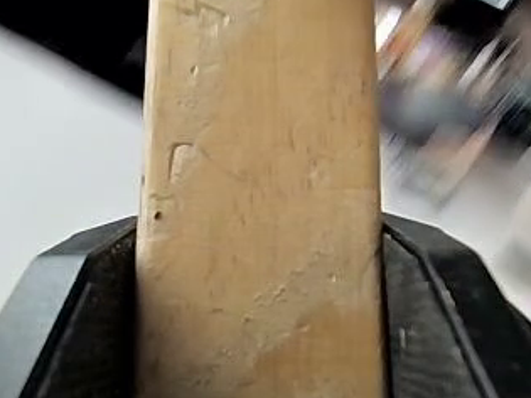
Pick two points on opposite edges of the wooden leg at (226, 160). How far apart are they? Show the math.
True span ≈ 3.9 cm
Endpoints: (145, 160), (378, 160)
Span in pixels = 378 − 145 = 233 px
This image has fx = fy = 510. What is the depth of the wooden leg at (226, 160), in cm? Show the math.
Distance from the camera = focal length × true span ÷ span in pixels = 510 × 3.9 ÷ 233 = 8.5 cm
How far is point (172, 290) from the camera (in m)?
0.080
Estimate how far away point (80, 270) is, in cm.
7.0
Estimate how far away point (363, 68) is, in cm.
8.6
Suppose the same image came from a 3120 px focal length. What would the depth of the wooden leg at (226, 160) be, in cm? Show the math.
Distance from the camera = focal length × true span ÷ span in pixels = 3120 × 3.9 ÷ 233 = 52.2 cm
